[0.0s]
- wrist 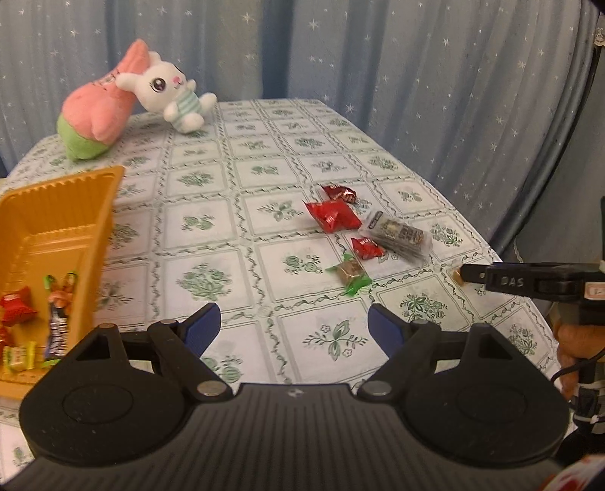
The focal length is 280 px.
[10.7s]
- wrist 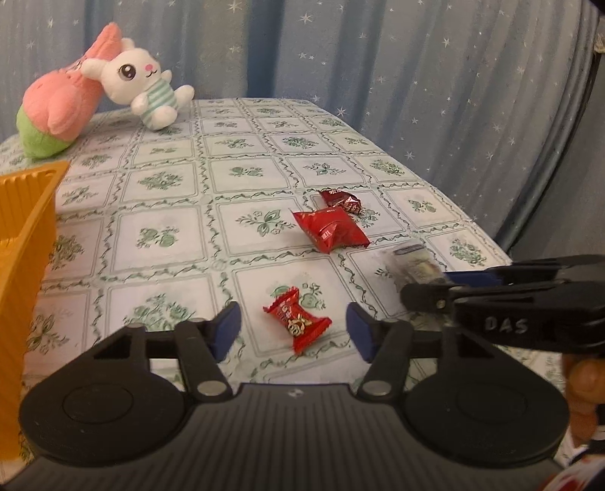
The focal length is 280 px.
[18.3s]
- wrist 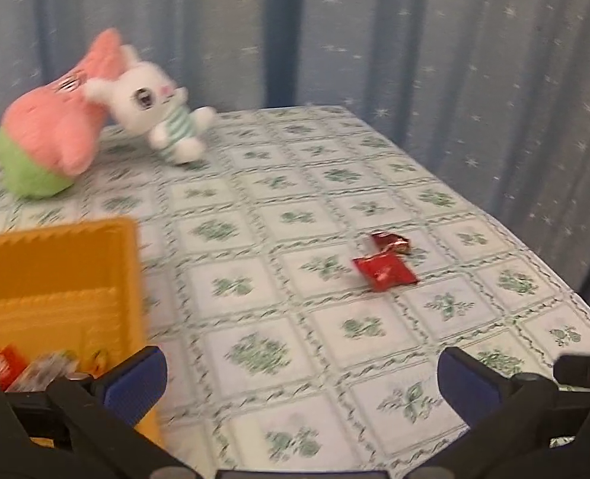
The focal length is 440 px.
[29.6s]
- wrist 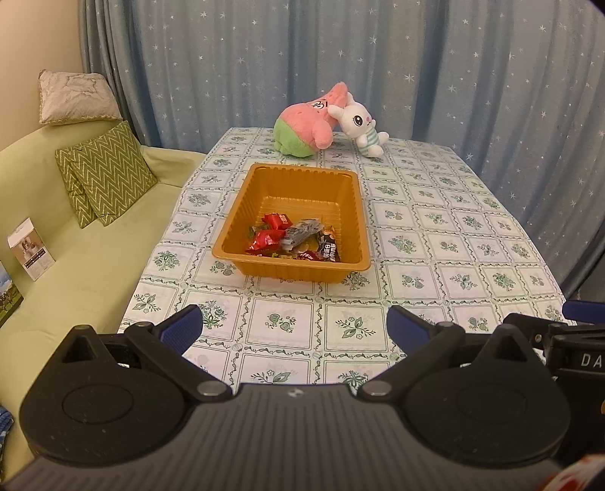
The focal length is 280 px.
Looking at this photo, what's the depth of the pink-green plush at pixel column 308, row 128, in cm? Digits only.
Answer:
65.0
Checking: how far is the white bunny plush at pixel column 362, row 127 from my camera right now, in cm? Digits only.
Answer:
67.9
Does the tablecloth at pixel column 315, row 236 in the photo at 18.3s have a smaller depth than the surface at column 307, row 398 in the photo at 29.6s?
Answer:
No.
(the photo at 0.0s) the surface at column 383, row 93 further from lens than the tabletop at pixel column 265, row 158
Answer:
Yes.
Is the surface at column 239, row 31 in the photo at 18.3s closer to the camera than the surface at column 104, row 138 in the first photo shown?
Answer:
No.
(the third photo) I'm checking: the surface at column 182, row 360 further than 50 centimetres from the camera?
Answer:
No.
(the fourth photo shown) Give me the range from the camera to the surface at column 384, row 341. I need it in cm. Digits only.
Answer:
34.4
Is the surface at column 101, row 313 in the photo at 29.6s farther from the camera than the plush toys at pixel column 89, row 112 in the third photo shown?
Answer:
Yes.
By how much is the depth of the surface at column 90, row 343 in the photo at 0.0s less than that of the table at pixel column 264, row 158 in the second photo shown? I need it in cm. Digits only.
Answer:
27.9
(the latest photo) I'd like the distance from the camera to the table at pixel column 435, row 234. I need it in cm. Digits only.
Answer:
50.9
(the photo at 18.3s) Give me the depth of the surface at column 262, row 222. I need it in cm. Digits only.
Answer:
50.8
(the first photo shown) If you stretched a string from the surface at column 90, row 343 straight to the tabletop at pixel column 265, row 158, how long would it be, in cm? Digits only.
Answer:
38.5
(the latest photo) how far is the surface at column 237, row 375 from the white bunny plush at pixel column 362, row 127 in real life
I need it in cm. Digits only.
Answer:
63.6
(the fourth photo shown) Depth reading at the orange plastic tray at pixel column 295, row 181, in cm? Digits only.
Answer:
56.1
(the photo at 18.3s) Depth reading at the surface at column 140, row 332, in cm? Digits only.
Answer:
29.1
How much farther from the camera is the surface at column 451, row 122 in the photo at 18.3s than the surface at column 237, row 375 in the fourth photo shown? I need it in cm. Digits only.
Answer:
64.6
